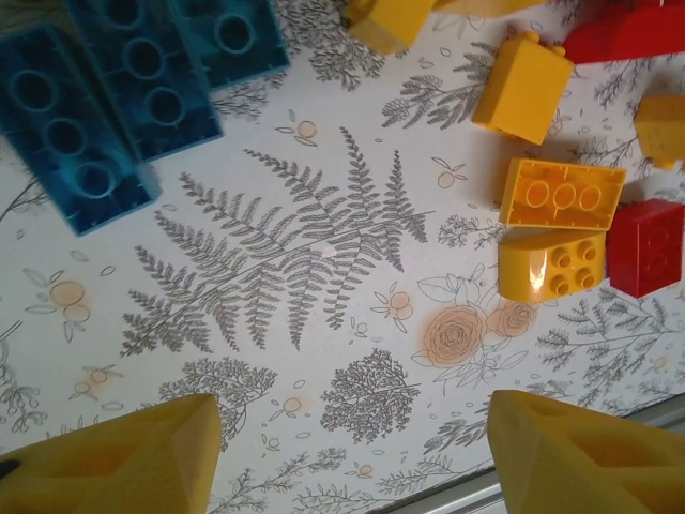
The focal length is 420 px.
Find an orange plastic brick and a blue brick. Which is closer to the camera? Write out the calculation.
Orange plastic brick: pixel (558, 195), depth ≈ 20.7 cm
Blue brick: pixel (56, 123), depth ≈ 14.0 cm
Compare the depths: 14.0 < 20.7
Closer to the camera: blue brick
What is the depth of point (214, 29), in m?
0.144
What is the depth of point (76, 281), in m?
0.178
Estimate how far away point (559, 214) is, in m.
0.210
